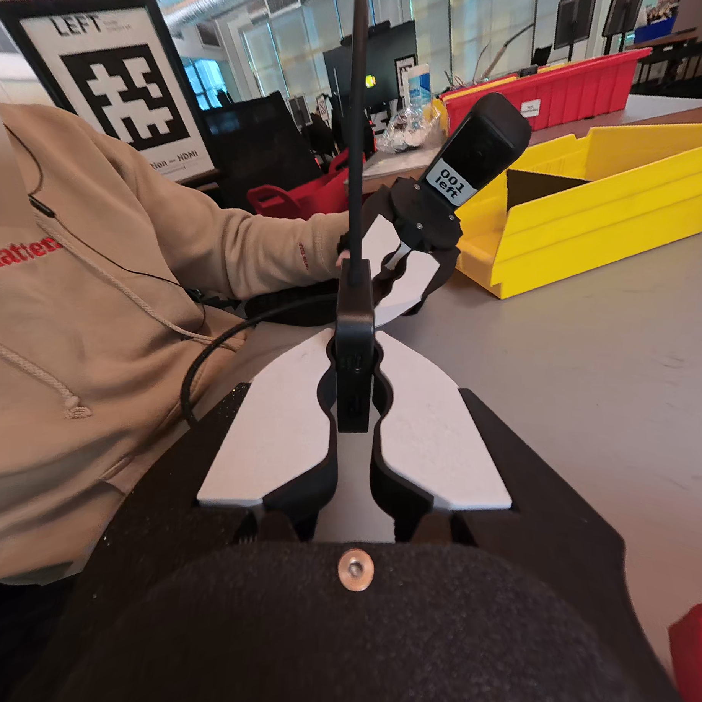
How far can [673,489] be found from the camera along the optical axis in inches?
6.59

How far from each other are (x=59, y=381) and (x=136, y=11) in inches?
28.67

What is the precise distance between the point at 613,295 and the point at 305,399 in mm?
362

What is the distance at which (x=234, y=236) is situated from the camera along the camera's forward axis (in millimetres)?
427

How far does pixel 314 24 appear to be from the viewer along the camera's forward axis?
5.022 meters

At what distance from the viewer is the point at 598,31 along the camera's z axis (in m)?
4.594

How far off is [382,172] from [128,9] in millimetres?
551

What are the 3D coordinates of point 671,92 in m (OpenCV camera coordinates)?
(2.760, -2.219, 2.603)

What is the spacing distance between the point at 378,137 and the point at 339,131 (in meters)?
3.315

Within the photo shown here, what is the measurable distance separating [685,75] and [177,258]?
15.078 feet

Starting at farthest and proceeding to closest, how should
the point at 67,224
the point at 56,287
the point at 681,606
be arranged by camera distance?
the point at 67,224 → the point at 56,287 → the point at 681,606

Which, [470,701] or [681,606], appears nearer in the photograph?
[470,701]

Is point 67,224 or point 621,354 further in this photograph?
point 67,224

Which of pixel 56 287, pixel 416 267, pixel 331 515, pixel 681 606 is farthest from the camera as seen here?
pixel 56 287

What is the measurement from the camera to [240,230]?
42.8 cm

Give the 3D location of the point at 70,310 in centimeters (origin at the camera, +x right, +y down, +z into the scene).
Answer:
(-24.8, -3.6, 28.1)

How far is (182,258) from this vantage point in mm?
419

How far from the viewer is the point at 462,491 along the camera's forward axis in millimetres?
65

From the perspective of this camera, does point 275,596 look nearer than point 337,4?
Yes

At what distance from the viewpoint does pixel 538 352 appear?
0.894ft

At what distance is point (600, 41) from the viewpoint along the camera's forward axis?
4.616 metres

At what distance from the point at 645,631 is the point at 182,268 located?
1.738 feet

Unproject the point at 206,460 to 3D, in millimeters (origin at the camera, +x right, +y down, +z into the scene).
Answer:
(-33, 25, 71)
